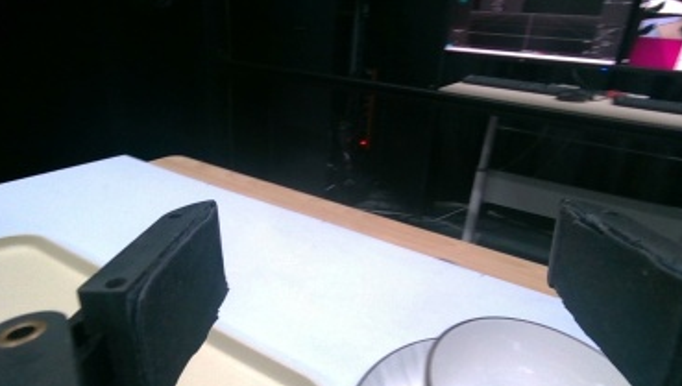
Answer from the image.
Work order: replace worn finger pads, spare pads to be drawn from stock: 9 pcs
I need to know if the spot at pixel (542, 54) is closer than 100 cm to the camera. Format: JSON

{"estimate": false}

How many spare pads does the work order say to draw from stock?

The work order says to draw 9 pieces from stock.

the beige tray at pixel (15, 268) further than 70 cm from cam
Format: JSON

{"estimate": false}

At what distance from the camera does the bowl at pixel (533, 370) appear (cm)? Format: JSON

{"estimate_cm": 22.5}

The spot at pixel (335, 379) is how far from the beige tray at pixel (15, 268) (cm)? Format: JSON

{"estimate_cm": 31.3}

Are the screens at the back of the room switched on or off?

Switched on

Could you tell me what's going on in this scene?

Two dark gripper fingers reach over a pale tabletop with a beige tray on the left and some round white dishes near the bottom. Behind the table, the room is dark, with a desk holding keyboards and monitors at the upper right.

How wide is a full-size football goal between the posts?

A full-size football goal is 7.32 metres wide.

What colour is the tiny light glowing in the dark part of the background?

Red

